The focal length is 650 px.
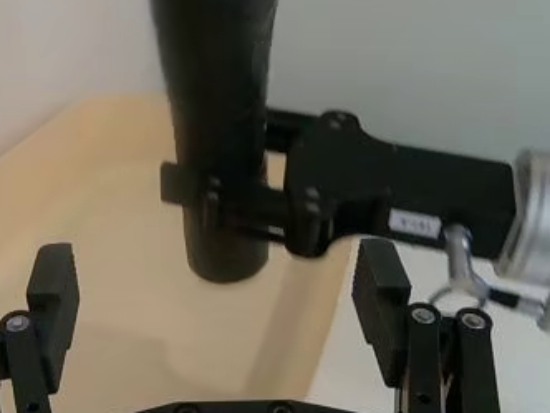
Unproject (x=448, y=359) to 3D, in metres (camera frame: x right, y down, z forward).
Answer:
(0.038, 0.034, 0.148)

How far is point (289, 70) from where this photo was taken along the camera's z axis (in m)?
0.769

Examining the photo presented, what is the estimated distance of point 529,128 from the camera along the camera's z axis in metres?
0.726

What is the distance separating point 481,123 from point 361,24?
0.553 ft

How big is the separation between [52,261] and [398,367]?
88 millimetres

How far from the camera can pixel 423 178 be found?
0.912 feet

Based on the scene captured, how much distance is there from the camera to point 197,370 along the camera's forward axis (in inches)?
17.79

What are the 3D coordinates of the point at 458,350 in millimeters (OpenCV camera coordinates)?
(39, 31, 147)

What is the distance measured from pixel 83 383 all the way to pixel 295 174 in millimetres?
248

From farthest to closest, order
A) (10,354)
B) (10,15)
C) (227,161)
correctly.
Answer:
1. (10,15)
2. (227,161)
3. (10,354)

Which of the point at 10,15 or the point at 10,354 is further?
the point at 10,15

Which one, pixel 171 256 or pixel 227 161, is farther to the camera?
pixel 171 256

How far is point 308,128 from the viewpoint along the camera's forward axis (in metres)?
0.292

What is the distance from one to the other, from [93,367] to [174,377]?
57mm

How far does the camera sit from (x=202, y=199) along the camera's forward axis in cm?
26.9

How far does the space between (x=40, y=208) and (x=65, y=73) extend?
118mm

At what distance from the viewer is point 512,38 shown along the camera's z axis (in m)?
0.688

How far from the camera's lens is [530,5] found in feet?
2.190

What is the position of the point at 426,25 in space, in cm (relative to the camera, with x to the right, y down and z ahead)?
(15.6, -18.9, 70.3)

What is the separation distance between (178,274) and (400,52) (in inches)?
14.31

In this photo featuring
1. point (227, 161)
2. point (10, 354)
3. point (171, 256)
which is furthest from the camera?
point (171, 256)

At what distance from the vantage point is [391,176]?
27.6 cm

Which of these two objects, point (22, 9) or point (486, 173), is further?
point (22, 9)
